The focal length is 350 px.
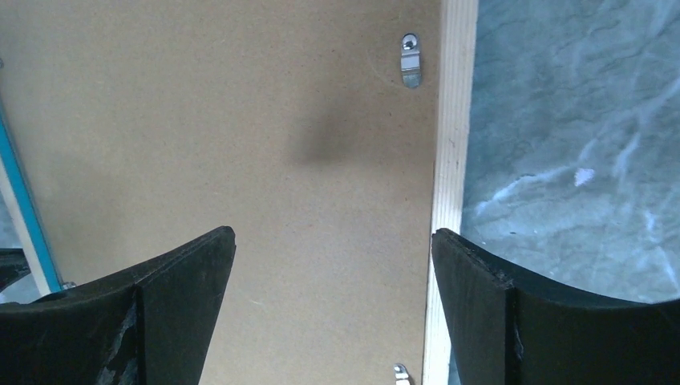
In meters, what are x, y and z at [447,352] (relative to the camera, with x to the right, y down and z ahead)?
(0.063, 0.101, 0.216)

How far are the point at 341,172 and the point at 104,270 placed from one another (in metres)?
0.223

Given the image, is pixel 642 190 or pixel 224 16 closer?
pixel 642 190

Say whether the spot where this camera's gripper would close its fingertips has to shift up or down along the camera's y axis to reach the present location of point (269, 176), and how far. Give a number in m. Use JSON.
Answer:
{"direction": "up", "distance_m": 0.028}

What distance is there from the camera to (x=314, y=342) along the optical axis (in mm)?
244

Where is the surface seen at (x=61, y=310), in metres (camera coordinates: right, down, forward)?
(-0.050, 0.021, 0.061)

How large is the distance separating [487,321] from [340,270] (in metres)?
0.136

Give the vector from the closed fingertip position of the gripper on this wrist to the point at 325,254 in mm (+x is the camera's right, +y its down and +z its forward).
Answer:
(-7, 22, 70)

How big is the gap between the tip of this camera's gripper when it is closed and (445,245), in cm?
4.7

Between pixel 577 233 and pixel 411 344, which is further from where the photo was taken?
pixel 411 344

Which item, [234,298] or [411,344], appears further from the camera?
[234,298]

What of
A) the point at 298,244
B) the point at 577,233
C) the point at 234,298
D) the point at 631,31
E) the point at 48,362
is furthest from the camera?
the point at 234,298

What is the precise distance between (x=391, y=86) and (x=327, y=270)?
4.70 inches

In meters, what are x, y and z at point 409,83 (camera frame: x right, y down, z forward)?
(0.031, -0.053, 0.173)

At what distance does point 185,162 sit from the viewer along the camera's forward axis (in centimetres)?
22.8

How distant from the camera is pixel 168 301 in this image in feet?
0.309

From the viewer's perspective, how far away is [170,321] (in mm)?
95

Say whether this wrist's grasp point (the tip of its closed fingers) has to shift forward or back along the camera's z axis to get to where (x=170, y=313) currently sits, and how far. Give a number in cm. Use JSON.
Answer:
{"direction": "back", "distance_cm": 5.4}

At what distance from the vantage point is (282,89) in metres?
0.193

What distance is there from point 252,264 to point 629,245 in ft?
0.705

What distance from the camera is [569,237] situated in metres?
0.175

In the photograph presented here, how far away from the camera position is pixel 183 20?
0.646 ft

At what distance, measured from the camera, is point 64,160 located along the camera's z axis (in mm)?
256

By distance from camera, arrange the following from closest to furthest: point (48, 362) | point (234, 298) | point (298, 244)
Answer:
point (48, 362) < point (298, 244) < point (234, 298)

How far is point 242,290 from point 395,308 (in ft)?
0.359

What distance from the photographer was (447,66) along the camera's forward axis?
165 mm

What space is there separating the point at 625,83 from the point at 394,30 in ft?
0.339
